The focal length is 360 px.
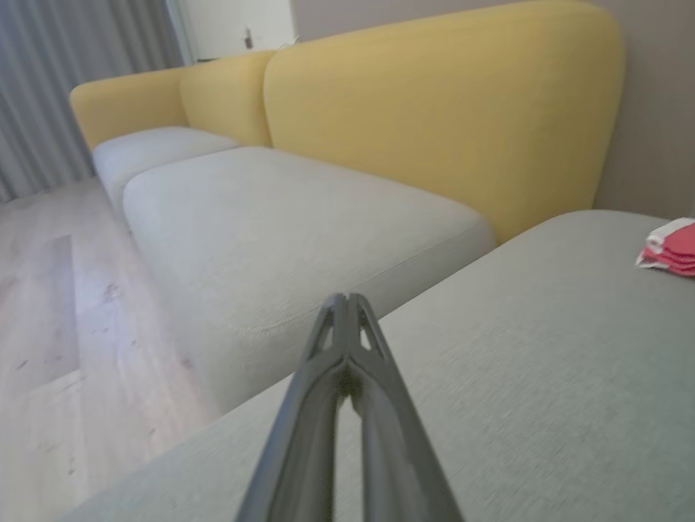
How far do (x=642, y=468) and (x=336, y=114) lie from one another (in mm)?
1038

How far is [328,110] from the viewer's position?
108.8cm

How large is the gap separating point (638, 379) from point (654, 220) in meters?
0.404

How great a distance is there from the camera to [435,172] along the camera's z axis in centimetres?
81.5

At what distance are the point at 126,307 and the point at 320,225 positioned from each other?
33.93 inches

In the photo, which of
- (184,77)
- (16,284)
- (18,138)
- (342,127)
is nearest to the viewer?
(342,127)

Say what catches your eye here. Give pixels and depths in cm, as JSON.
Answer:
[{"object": "smooth yellow backrest", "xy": [445, 109], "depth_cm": 74.6}]

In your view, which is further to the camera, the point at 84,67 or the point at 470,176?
the point at 84,67

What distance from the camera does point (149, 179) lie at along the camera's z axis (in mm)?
1110

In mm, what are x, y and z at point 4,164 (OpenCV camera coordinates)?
(-2473, -698, 2463)

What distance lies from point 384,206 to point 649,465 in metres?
0.547

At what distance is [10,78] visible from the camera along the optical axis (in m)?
2.350

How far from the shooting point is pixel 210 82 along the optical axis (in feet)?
5.773

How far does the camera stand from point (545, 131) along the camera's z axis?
63.0cm

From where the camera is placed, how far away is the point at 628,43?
28.09 inches

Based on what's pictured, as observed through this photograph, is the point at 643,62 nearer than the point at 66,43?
Yes

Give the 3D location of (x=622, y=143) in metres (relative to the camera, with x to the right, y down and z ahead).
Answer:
(0.609, -0.261, 0.781)

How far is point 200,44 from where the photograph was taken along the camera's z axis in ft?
8.252
